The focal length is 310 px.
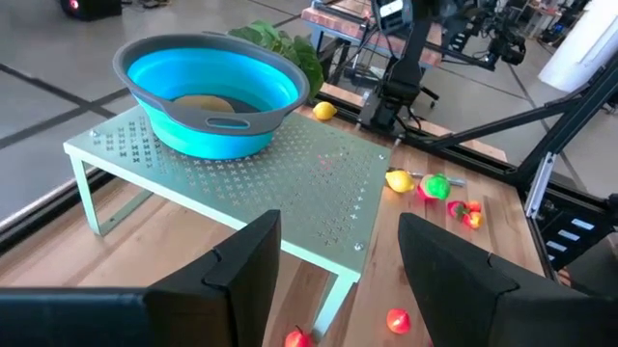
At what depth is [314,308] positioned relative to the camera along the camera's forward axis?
40.3 cm

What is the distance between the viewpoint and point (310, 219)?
0.31 meters

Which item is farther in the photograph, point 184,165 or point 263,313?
point 184,165

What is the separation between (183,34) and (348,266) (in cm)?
33.5

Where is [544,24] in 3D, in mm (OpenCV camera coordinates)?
(3295, -2146, 4371)

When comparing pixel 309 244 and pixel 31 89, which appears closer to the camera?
pixel 309 244

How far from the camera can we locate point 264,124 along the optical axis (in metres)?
0.29

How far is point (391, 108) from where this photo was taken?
0.77 m

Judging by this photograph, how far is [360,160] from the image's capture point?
16.15 inches

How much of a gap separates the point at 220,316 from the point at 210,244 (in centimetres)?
40.8

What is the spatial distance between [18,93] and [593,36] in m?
5.15

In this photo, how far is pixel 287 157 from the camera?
0.38 m

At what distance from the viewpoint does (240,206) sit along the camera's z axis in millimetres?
301

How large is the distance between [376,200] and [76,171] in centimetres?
32.9

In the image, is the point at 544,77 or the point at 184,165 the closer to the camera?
the point at 184,165

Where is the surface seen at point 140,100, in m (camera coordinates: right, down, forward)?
(-0.155, -0.069, 0.282)

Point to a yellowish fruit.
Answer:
(204, 102)

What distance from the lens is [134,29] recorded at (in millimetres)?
2954
